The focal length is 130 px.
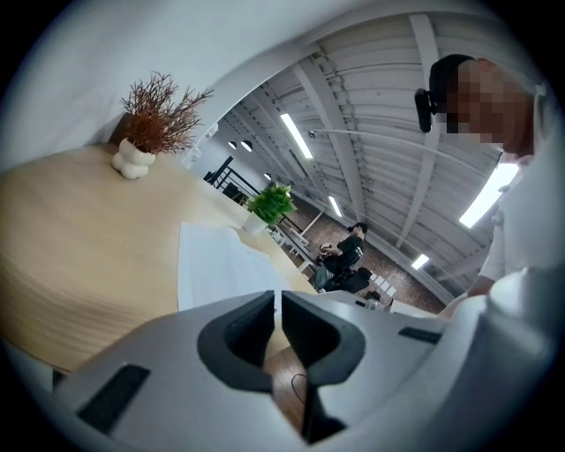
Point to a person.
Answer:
(350, 248)

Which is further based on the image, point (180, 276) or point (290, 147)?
point (290, 147)

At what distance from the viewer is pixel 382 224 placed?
351.0 centimetres

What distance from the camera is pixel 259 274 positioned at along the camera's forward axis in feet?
1.140

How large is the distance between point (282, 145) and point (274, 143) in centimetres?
51.2

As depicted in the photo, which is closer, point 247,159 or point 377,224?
point 377,224

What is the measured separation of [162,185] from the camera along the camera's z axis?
0.345 m

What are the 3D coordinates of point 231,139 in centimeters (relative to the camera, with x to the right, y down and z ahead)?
(-182.9, -325.4, 441.4)

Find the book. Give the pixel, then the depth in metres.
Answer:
(221, 266), 0.258 metres

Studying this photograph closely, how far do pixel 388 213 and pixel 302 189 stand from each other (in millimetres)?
3006

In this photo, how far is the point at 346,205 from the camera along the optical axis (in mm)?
4064

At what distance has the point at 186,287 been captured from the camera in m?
0.171

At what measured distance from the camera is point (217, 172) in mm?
3797

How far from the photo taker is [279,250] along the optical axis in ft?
2.636

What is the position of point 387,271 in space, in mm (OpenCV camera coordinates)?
(3355, 1435, 3371)

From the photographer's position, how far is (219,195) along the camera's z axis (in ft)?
2.711

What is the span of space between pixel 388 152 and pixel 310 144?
206.0cm

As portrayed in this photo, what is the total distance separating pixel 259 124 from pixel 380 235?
18.323 ft

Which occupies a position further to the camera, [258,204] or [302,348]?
[258,204]
